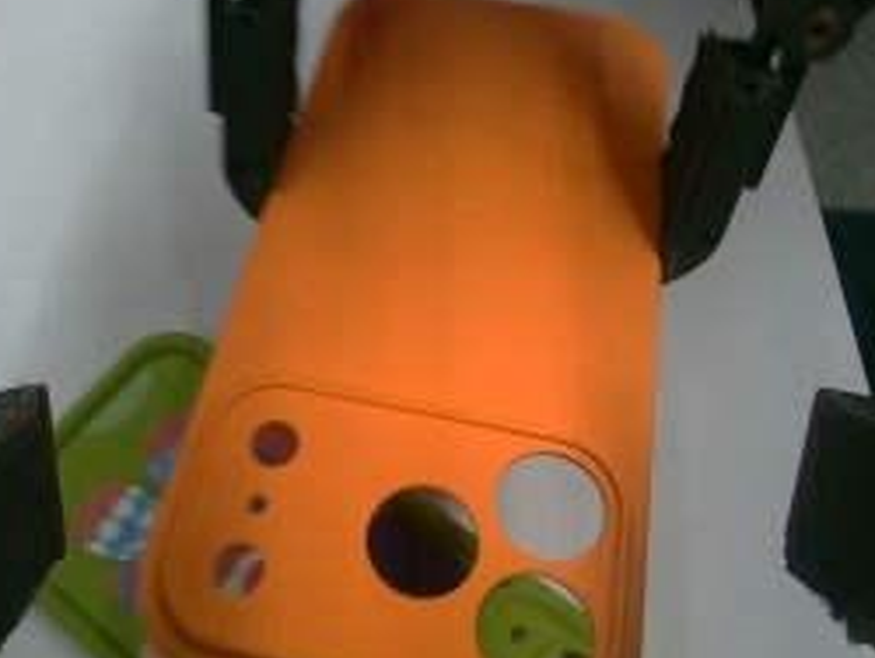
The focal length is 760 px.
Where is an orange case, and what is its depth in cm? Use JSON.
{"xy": [439, 344], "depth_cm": 12.9}
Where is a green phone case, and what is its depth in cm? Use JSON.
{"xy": [145, 470], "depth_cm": 19.1}
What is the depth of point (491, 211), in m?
0.143
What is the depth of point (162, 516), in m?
0.115
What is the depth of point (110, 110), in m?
0.257
